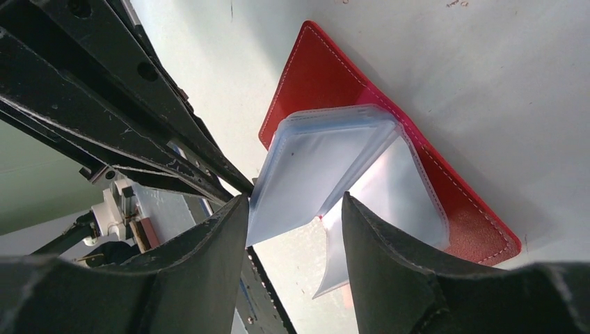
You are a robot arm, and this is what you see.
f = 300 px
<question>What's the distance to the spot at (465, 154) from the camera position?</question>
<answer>13.3 cm</answer>
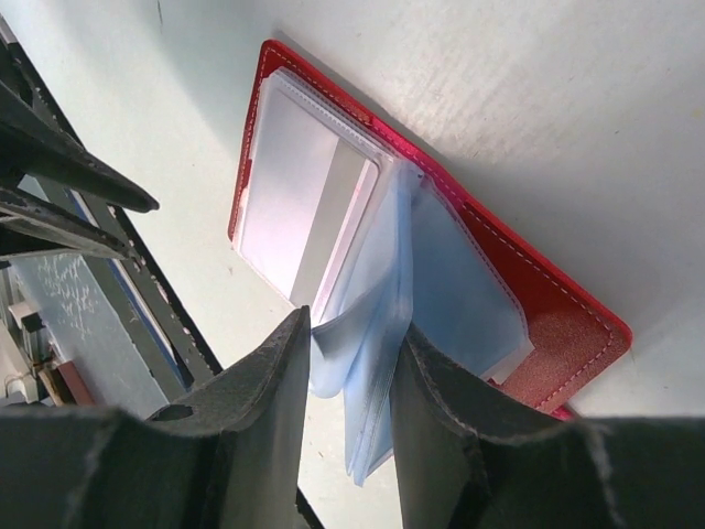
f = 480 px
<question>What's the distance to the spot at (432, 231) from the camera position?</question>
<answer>14.7 cm</answer>
